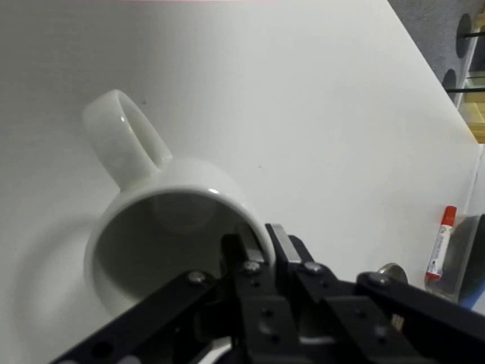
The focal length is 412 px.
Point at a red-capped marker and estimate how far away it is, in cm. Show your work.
Position in the image: (441, 242)
Opposite edges: (432, 280), (452, 206)
Span in pixels = √((452 - 432)² + (280 - 206)²) = 77 px
Real span ≈ 13.4 cm
Depth = focal length · real span / span in pixels = 412 · 13.4 / 77 = 71.7 cm
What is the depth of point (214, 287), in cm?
12.5
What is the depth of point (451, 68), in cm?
311.6
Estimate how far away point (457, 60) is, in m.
3.16
